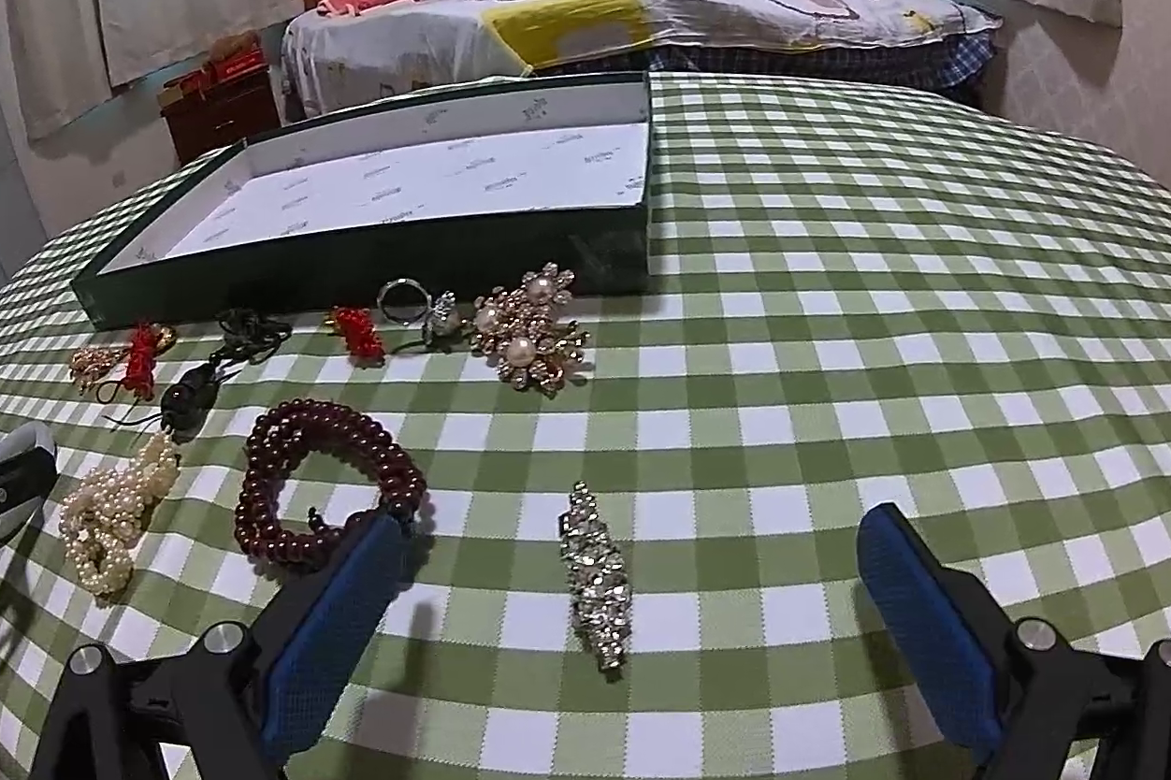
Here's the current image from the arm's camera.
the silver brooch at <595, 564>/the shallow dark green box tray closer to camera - The silver brooch.
